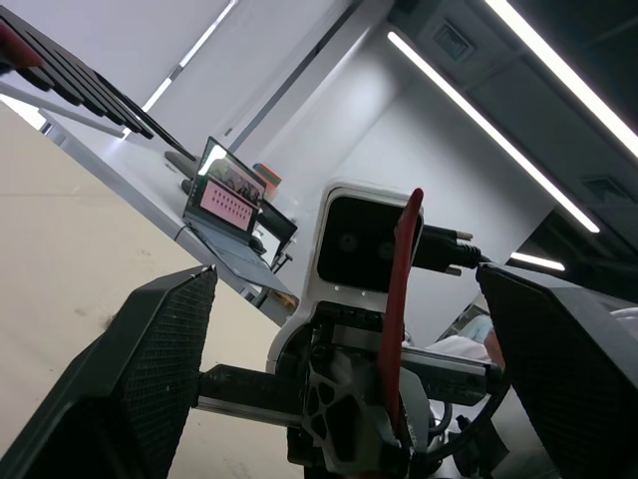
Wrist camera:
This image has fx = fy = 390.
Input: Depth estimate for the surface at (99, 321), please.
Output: 33.0cm
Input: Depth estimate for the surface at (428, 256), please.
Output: 17.6cm
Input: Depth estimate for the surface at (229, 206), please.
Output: 116.3cm
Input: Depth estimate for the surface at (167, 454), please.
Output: 7.2cm
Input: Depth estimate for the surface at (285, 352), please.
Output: 16.4cm
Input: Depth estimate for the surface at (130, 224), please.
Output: 61.1cm
